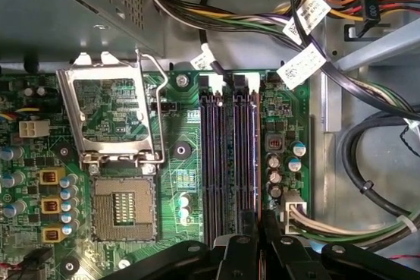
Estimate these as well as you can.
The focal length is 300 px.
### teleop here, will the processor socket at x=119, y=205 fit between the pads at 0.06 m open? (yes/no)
Yes

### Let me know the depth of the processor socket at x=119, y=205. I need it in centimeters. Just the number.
19.0

